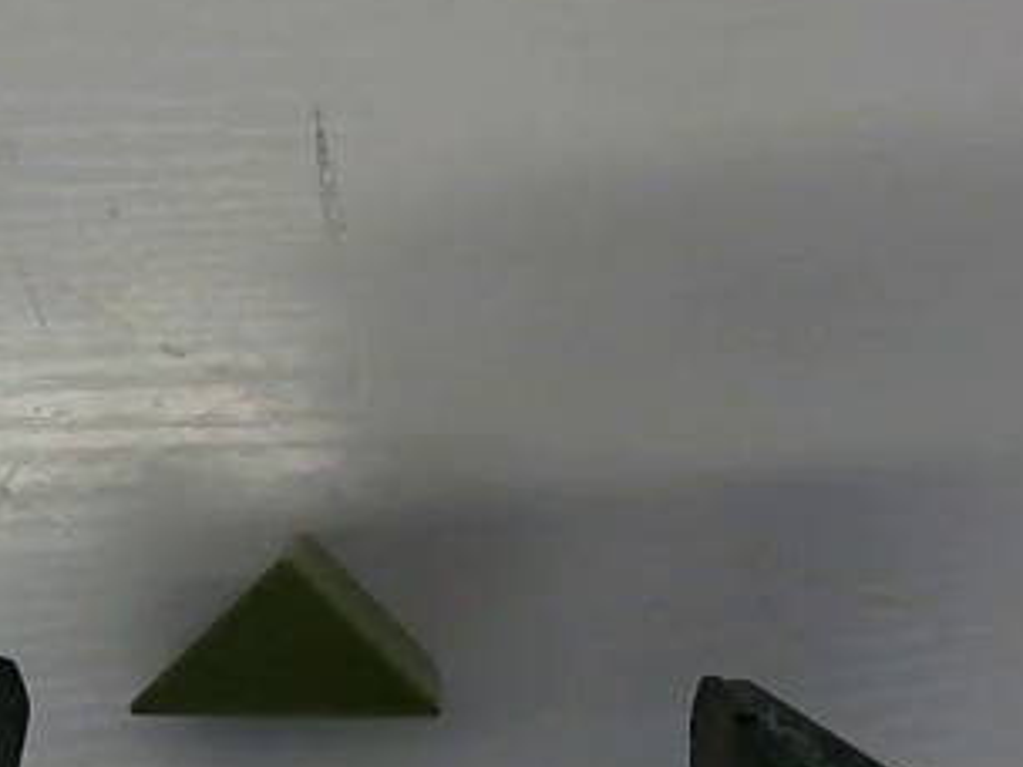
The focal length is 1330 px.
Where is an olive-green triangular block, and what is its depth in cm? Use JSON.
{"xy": [307, 644], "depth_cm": 16.0}
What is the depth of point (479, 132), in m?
0.18
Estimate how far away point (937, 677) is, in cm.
19.1
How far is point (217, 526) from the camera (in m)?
0.19
